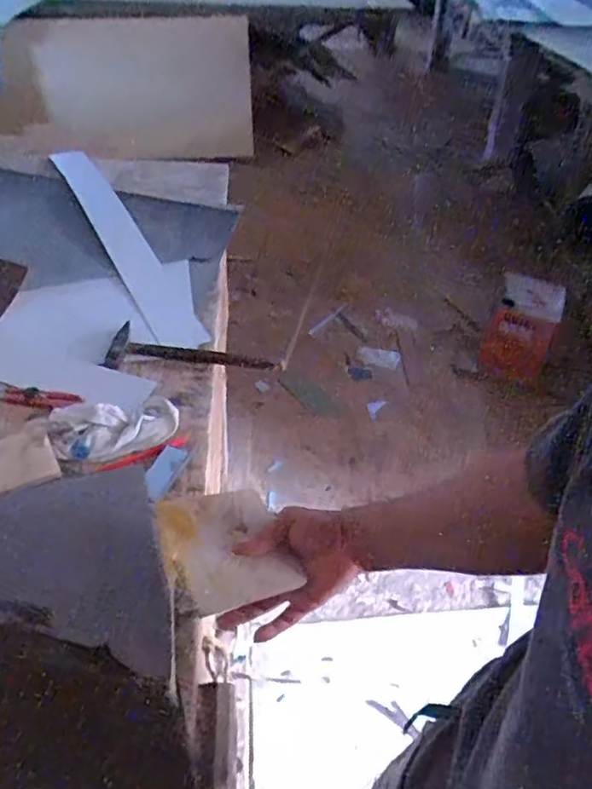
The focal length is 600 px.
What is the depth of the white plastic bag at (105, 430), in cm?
85.3
